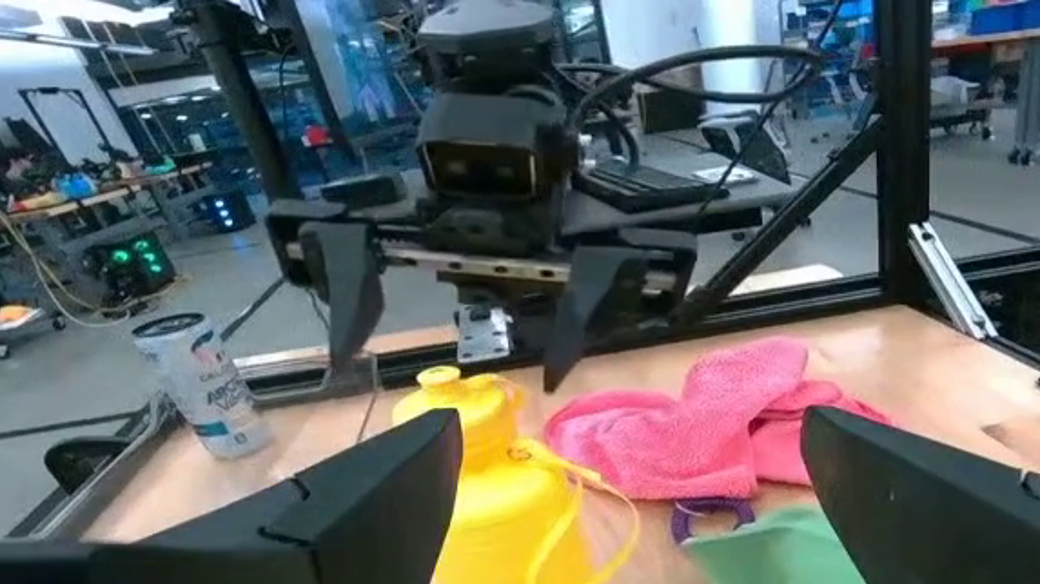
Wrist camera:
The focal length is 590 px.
### What would the can measure tip to tip? A rough figure will do. It may not be in the frame, in which case answer can't see it.
14cm

